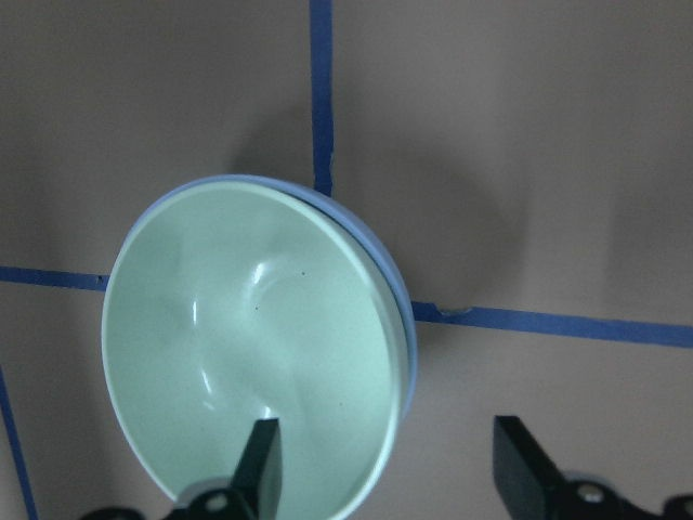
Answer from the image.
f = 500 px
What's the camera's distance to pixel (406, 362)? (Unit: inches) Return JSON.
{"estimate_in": 8.0}
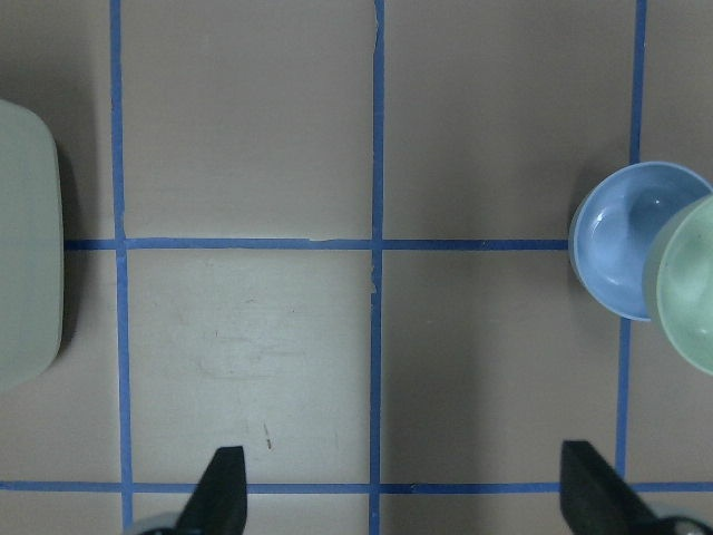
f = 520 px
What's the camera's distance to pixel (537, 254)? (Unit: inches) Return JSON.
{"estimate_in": 19.3}
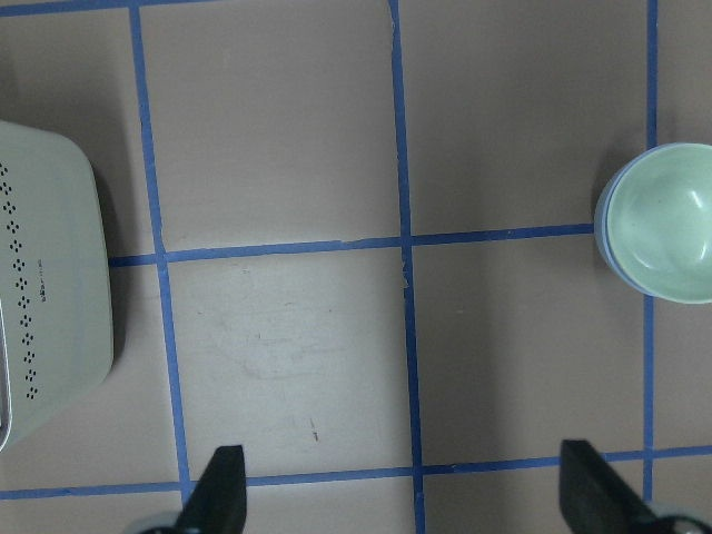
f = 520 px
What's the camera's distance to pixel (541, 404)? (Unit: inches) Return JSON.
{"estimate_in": 20.8}
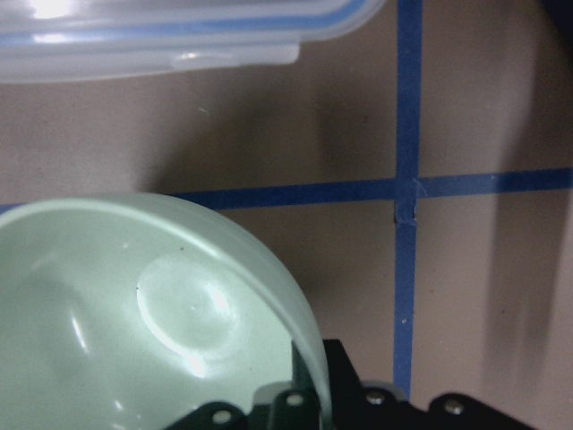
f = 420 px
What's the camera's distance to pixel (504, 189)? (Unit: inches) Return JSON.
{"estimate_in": 7.5}
